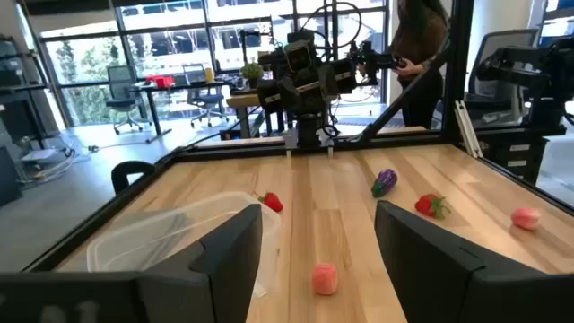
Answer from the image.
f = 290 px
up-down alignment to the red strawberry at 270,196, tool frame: down 161 mm
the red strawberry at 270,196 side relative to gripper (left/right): left
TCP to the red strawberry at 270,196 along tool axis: 342 mm
